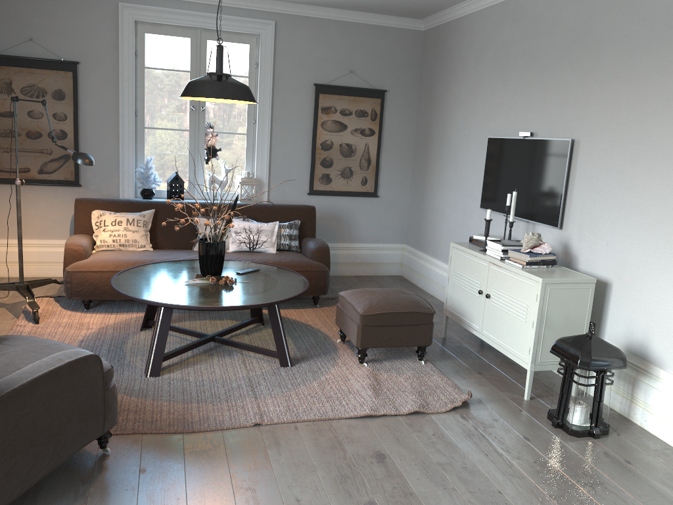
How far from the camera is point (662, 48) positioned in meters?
3.20

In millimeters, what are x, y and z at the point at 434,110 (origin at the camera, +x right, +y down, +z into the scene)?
(992, -1408, 5923)

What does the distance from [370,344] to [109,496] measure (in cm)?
187

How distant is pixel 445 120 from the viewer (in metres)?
5.69

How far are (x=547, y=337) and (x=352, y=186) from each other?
322 centimetres

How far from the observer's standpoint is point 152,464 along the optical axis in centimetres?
260

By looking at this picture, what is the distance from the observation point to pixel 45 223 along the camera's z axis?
5.51 m

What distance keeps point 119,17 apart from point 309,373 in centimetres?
378

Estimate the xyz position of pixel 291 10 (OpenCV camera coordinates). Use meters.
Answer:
(-0.44, -2.34, 5.73)

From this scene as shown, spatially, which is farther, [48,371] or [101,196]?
[101,196]

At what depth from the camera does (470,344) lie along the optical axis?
14.6 feet

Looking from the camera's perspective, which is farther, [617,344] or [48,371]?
[617,344]

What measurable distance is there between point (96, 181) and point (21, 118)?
82cm

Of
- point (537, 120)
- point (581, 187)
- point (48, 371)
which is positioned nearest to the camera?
point (48, 371)

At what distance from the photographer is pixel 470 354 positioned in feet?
13.9

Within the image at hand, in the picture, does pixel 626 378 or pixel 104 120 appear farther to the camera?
pixel 104 120

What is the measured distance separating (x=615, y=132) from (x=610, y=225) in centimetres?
56

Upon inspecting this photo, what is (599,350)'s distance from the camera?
305 centimetres

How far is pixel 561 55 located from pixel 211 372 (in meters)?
3.16

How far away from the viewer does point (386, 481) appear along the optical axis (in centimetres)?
258

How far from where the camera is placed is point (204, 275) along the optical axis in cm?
389

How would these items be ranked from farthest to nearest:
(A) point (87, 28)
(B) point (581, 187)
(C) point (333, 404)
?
(A) point (87, 28) > (B) point (581, 187) > (C) point (333, 404)

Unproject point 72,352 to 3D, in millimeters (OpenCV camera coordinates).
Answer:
(-1081, 423, 2387)
